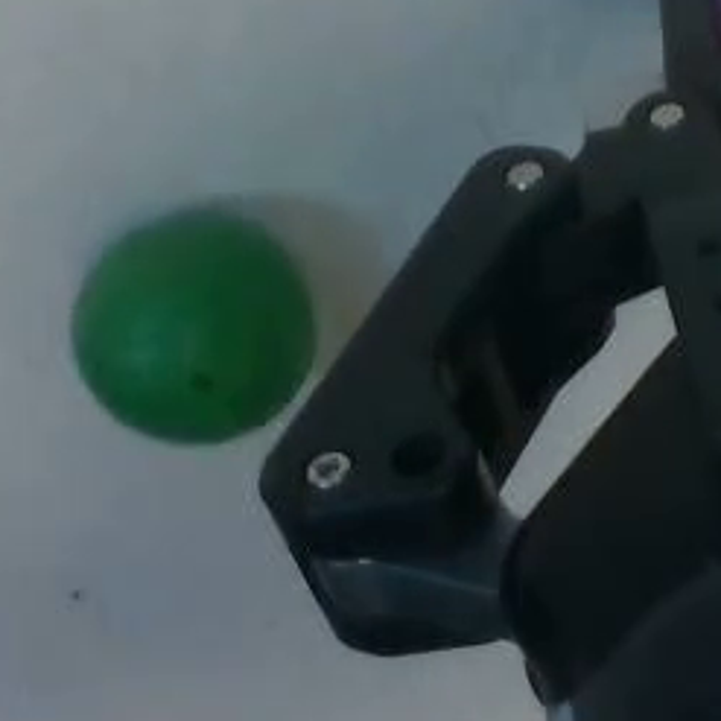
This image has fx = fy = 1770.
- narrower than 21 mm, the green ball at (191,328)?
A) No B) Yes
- A
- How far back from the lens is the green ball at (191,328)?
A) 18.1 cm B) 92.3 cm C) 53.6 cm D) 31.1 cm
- D
